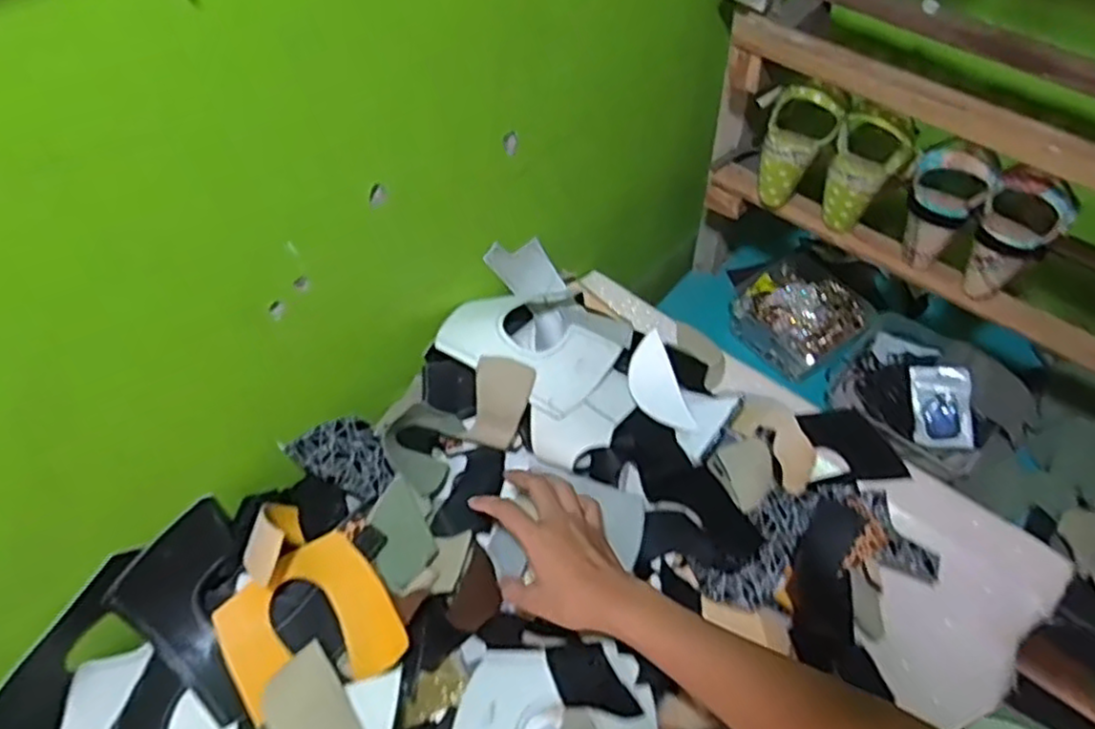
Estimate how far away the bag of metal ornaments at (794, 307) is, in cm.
104.4
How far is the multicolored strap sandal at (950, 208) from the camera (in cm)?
79.7
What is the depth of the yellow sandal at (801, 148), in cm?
84.5
